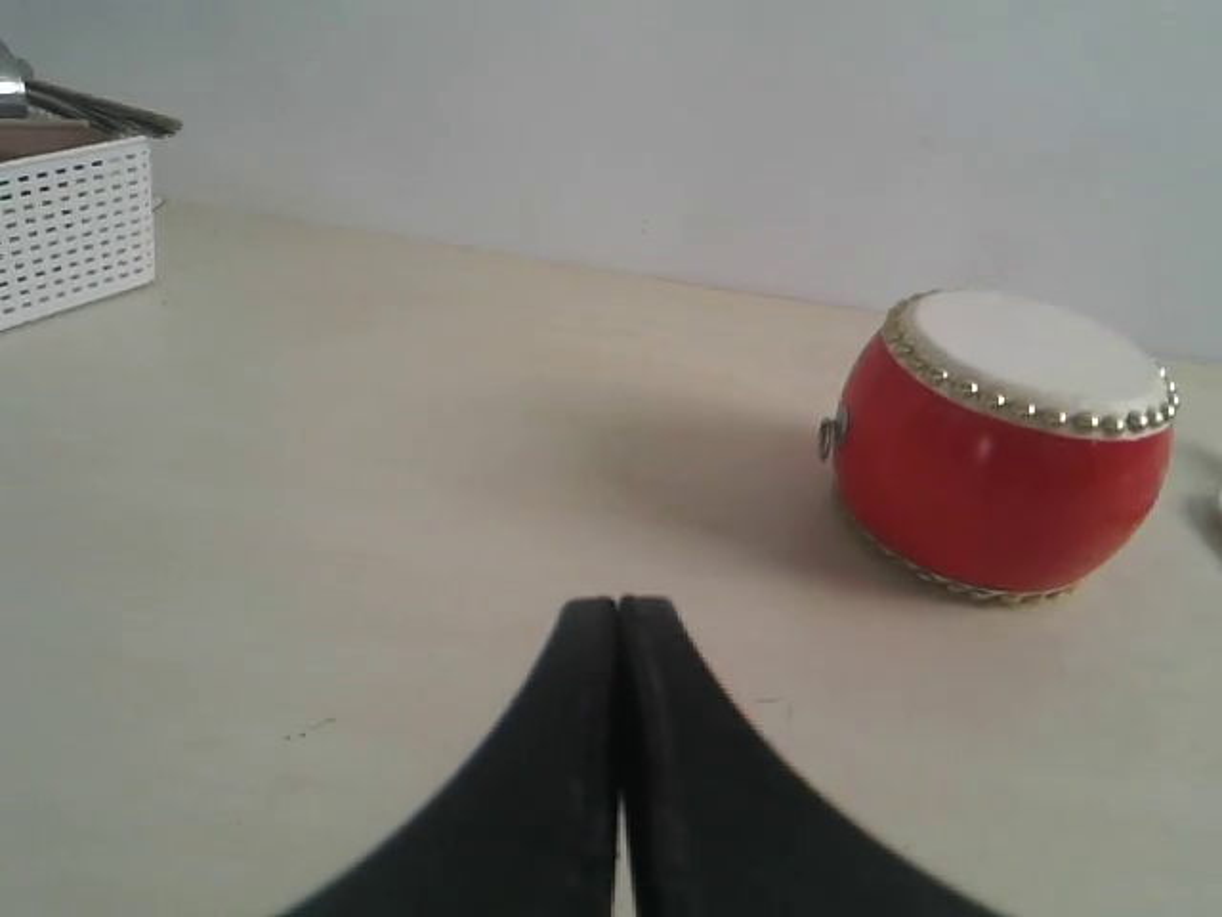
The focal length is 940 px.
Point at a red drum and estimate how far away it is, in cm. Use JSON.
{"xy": [995, 440], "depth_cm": 37.3}
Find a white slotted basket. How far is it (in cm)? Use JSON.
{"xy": [73, 205], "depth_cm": 51.1}
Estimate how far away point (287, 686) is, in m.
0.335
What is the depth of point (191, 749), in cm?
31.0
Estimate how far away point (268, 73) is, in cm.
64.0
